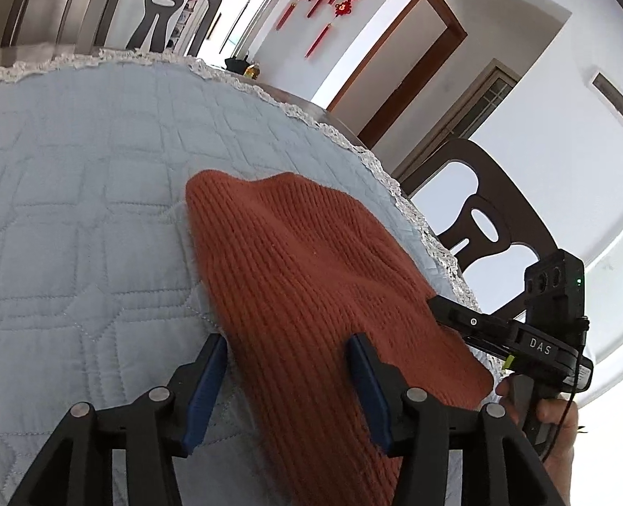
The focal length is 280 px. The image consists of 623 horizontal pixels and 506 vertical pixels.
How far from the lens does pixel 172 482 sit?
1.71 inches

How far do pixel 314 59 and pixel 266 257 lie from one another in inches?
103.05

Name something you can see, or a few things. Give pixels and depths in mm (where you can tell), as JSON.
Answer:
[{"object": "quilted blue tablecloth", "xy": [37, 207]}, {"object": "rust-orange knit garment", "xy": [308, 289], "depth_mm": 123}]

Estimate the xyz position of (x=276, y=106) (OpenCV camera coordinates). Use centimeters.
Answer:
(-5.0, -23.0, 39.8)

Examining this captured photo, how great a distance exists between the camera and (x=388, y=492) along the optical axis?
8.0cm

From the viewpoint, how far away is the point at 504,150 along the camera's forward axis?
3.714ft

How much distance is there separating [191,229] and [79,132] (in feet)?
0.43

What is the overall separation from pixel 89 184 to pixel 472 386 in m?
0.28

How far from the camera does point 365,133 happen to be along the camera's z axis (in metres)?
2.92

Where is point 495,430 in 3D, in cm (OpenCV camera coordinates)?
(5.4, 4.8, 5.5)

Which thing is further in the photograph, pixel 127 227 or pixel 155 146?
pixel 155 146

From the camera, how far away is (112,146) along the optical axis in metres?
0.16

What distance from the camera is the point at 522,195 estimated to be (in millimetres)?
463

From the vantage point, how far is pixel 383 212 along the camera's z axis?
1.135 feet

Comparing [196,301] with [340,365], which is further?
[196,301]

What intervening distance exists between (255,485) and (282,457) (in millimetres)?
20

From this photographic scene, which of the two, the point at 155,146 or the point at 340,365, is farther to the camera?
the point at 155,146

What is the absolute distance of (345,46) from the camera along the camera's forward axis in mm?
1840
